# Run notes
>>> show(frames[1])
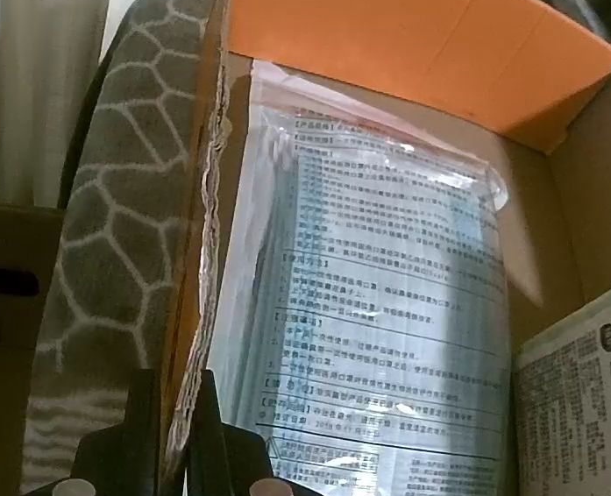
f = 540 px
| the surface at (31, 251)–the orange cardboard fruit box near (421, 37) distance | 29.4 cm |
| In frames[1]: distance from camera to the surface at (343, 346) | 19.0 cm |
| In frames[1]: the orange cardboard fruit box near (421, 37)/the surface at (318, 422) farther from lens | the orange cardboard fruit box near (421, 37) |
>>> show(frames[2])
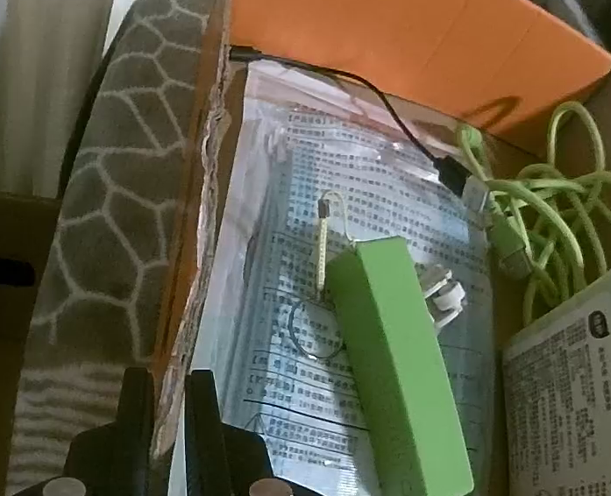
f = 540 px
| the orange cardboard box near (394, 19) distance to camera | 25.9 cm |
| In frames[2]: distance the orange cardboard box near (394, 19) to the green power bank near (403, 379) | 18.0 cm |
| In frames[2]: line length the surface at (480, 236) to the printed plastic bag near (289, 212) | 9.8 cm |
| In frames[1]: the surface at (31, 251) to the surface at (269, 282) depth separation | 15.3 cm |
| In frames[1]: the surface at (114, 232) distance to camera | 19.8 cm |
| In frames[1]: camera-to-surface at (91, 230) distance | 19.6 cm |
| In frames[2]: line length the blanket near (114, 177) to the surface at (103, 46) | 15.8 cm |
